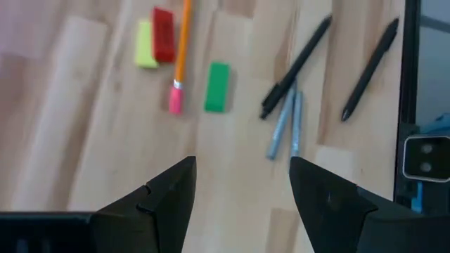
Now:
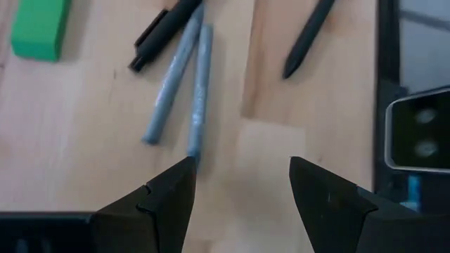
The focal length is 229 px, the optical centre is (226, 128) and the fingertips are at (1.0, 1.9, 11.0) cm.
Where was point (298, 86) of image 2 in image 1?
[350, 125]
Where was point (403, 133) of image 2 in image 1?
[414, 157]
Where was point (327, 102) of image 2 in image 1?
[367, 136]
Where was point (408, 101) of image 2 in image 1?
[417, 139]
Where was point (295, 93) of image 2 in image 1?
[349, 130]
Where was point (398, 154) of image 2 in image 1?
[410, 169]
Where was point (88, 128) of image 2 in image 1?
[238, 150]
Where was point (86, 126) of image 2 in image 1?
[237, 148]
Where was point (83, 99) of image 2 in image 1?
[235, 134]
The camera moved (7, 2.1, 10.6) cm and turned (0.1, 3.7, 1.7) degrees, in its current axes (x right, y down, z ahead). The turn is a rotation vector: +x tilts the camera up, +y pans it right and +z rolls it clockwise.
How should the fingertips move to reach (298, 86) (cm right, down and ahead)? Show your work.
Match in image 1: (350, 125)
Lens distortion: small
With the camera's turn undone = (350, 125) rotated by (-0.1, -3.7, -1.7) degrees = (331, 122)
Shift in y = 122 - 86 = 36 px
Pixels from centre = 122 - 128 = -6 px
Depth = (focal length * move down - pixels from centre * move ahead) / shift = (229 * 2.1 - (-6) * 10.6) / 36 = (480.9 - (-63.6)) / 36 = 544.5 / 36 = 15.1 cm
Right of the camera = (x - centre x) * depth / focal length = (298 - 226) * 15.1 / 229 = 4.7 cm
Down from the camera = (y - centre y) * depth / focal length = (86 - 128) * 15.1 / 229 = -2.8 cm
Offset = (right, down, depth) - fingertips = (4.7, -2.8, 15.1) - (1.0, 1.9, 11.0) = (3.7, -4.7, 4.1) cm
Between the fingers? no
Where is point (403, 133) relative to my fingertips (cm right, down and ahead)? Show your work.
Match in image 1: (414, 157)
Lens distortion: small
With the camera's turn undone = (414, 157) rotated by (-0.1, -3.7, -1.7) degrees = (391, 151)
Shift in y = 151 - 133 = 18 px
Pixels from centre = 151 - 128 = 23 px
Depth = (focal length * move down - pixels from centre * move ahead) / shift = (229 * 2.1 - 23 * 10.6) / 18 = (480.9 - 243.8) / 18 = 237.1 / 18 = 13.2 cm
Right of the camera: about 10.4 cm
Down from the camera: about 0.3 cm
Offset = (right, down, depth) - fingertips = (10.4, 0.3, 13.2) - (1.0, 1.9, 11.0) = (9.4, -1.6, 2.2) cm
Between the fingers? no
